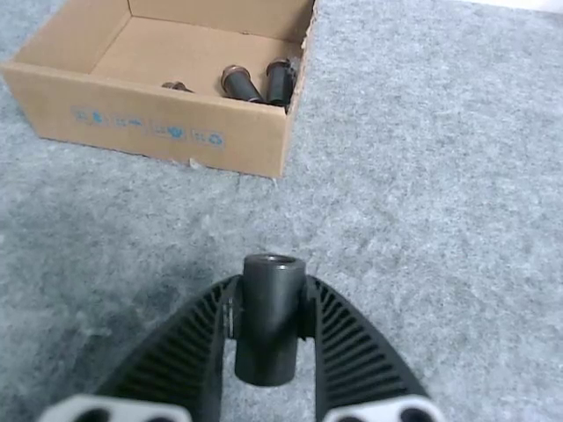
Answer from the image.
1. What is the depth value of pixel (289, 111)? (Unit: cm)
Roughly 19.9 cm.
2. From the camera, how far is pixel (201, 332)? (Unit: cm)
Roughly 9.8 cm.
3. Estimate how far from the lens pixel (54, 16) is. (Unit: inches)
It's about 9.1 in away.
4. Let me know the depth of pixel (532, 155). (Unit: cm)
26.1 cm, roughly.
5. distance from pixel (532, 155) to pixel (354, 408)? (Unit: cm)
It comes to 24.7 cm.
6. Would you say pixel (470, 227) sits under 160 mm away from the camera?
Nope
